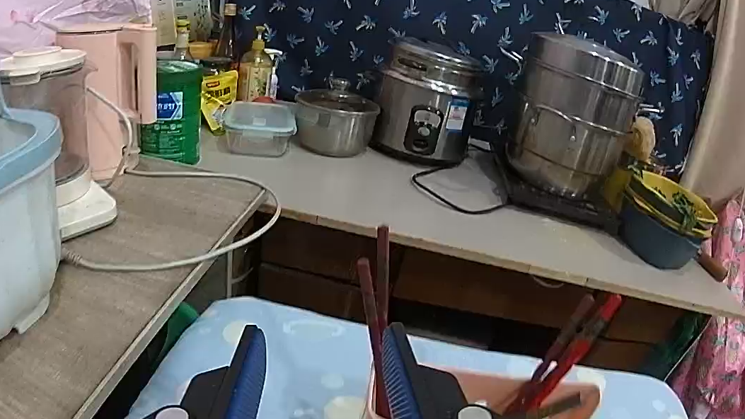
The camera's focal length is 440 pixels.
the rice cooker real width (m) = 0.22
the rice cooker camera distance (m) = 0.87
the red chopstick at (374, 316) depth (m) = 0.28
